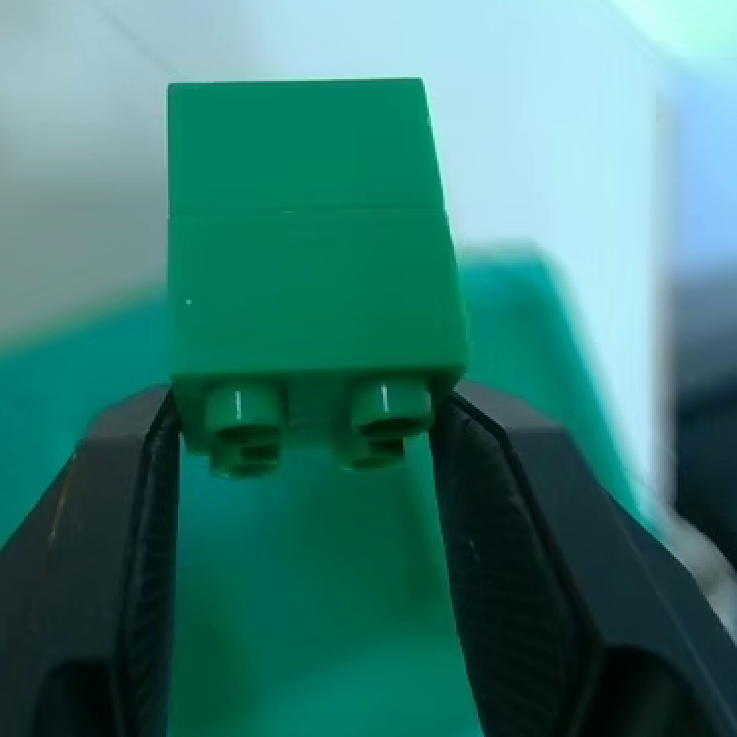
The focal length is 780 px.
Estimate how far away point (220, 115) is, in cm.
10.1
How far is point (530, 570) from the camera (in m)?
0.07
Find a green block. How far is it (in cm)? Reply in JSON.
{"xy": [313, 253], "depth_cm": 9.2}
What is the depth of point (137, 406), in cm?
9.4
